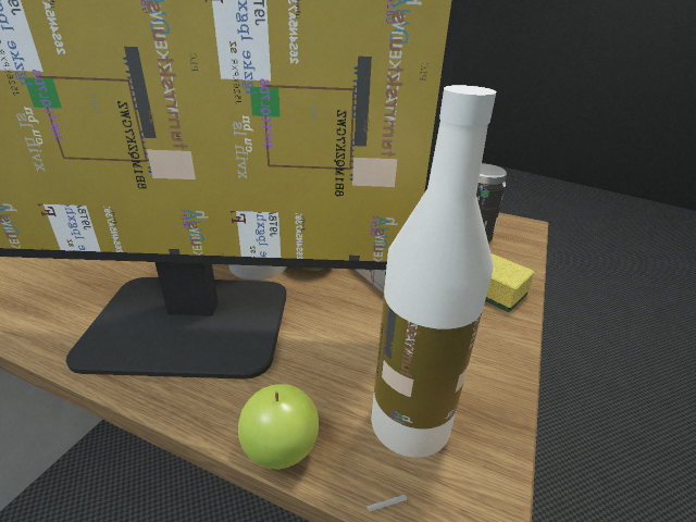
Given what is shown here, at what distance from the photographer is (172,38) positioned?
0.344 meters

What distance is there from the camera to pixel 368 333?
51.0 cm

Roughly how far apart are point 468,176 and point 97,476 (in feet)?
4.921

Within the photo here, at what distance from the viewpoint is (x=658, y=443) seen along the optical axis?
1.452 meters

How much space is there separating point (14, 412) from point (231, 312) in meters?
1.062

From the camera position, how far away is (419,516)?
331 millimetres

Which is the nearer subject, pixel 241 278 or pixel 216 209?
pixel 216 209

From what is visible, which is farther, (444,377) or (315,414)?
(315,414)

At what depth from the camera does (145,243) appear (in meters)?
0.447

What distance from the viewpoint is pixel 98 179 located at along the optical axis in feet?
1.344

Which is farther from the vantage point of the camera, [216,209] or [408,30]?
[216,209]

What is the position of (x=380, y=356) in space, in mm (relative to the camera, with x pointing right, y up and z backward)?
(27, -79, -350)

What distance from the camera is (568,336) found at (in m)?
1.907

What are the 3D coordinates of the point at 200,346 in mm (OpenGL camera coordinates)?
(-164, -95, -467)

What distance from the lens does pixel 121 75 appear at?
360 mm

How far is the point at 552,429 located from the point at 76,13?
1.684 meters

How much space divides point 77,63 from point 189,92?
3.67 inches
